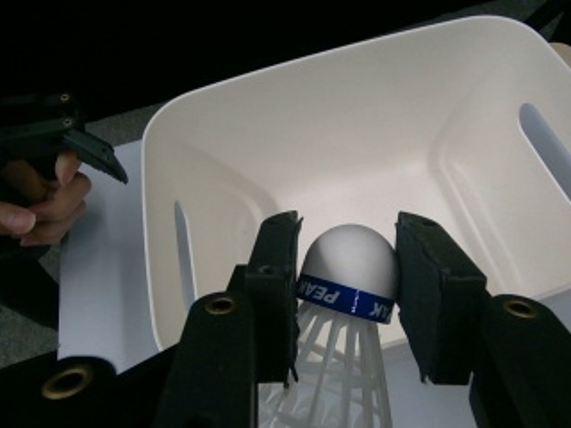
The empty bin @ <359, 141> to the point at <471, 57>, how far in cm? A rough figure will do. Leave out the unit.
11
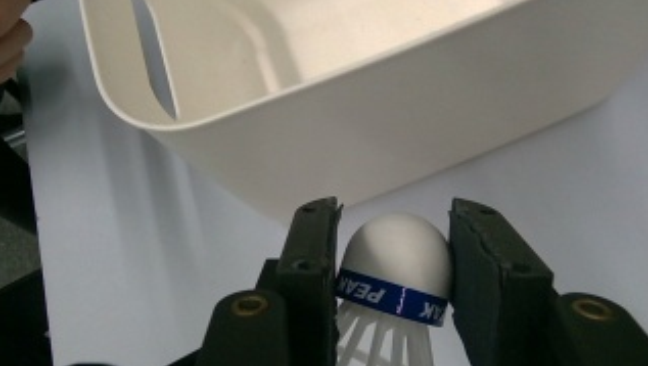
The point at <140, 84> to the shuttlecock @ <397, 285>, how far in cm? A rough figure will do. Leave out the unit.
15
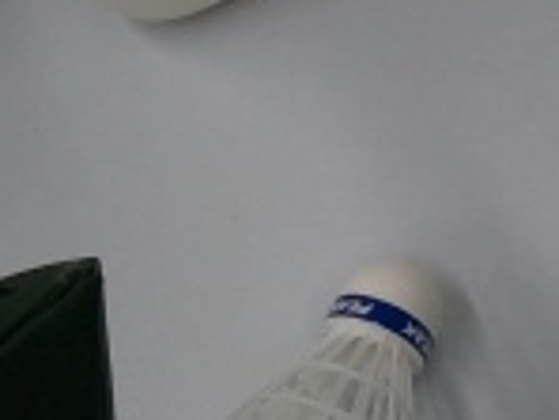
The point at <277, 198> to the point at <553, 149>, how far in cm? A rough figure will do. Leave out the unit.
8
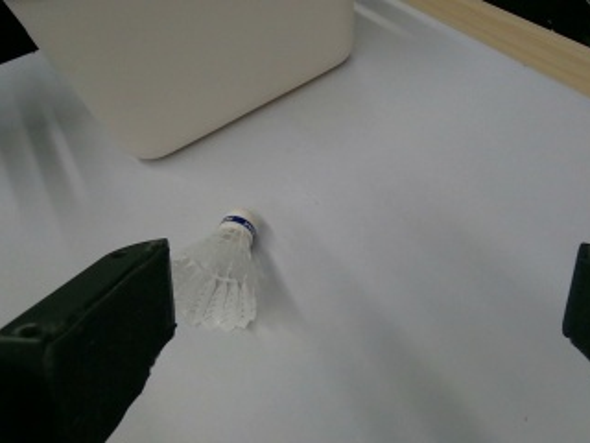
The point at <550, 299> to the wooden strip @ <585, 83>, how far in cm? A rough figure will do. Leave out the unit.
26
